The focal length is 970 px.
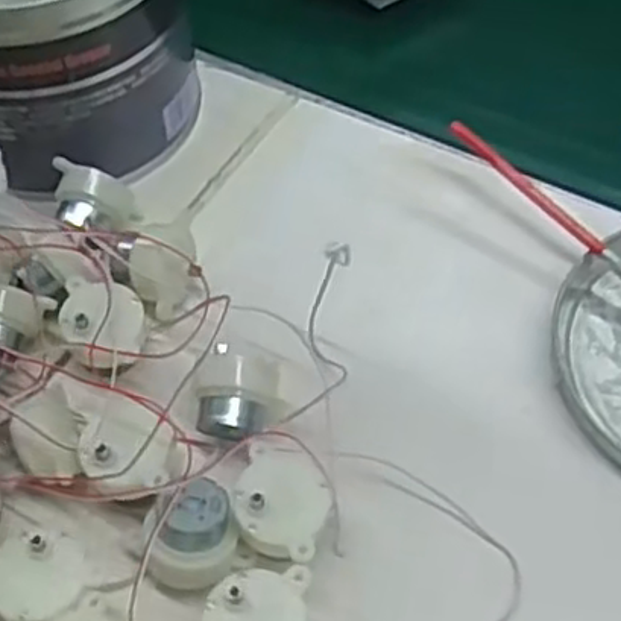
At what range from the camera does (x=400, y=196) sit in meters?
0.427

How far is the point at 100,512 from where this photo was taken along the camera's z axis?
346 mm

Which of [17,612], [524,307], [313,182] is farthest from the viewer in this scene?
[313,182]

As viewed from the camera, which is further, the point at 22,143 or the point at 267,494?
the point at 22,143

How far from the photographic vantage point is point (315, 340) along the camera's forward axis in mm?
378

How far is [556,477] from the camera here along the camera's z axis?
34.9 cm

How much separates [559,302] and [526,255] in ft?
0.086

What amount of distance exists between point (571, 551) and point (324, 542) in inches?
3.31

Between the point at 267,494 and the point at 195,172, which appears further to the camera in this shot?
the point at 195,172

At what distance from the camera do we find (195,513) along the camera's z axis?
0.314 metres

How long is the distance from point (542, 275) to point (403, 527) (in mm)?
123

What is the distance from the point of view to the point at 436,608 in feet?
1.058

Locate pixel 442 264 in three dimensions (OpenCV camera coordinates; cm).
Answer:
(5.4, -1.9, 40.4)

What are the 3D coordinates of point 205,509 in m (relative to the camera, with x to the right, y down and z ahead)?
(-0.034, 0.066, 0.316)

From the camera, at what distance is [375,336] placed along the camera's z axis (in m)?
0.383

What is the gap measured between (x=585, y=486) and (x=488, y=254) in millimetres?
107

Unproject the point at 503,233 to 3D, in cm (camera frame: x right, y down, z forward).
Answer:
(8.1, -3.2, 41.2)

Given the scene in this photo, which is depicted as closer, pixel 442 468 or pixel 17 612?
pixel 17 612

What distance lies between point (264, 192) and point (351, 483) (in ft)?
0.490

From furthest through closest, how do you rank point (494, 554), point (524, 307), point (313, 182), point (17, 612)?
point (313, 182) > point (524, 307) > point (494, 554) > point (17, 612)

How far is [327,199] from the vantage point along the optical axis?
42.9 centimetres

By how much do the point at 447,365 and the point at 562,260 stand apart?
69 mm

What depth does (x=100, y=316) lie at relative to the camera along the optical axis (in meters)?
0.359
